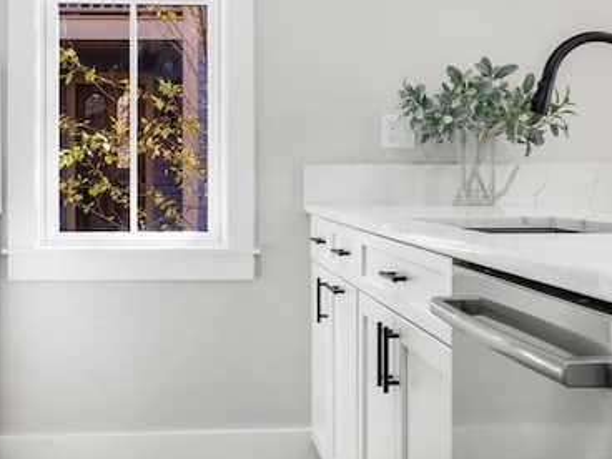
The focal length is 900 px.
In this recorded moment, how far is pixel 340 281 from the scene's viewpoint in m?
2.55

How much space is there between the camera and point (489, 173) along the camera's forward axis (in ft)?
10.1

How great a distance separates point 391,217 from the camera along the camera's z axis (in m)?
2.29

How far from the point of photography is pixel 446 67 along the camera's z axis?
3076 millimetres

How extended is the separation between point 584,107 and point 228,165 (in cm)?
125

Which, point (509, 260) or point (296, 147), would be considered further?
point (296, 147)

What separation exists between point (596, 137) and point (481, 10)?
59 cm

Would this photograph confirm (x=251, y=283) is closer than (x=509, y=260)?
No

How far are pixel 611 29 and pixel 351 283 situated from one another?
4.88 ft

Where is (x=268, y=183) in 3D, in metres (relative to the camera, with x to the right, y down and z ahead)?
(-0.13, -0.16, 3.07)

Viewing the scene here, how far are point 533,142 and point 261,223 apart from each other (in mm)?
918

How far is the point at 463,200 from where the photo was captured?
287 cm

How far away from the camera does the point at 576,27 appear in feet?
10.4

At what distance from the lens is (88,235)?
3.07 m

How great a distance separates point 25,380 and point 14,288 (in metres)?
0.31

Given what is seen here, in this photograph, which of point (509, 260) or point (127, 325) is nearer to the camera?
point (509, 260)

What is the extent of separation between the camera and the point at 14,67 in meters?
2.91

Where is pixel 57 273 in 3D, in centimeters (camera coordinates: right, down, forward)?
(-82, 15, 296)

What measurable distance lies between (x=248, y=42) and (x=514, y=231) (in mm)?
1245

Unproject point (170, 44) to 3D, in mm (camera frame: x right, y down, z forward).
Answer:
(-472, -647, 3098)

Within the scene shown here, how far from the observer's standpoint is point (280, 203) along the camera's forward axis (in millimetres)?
3077
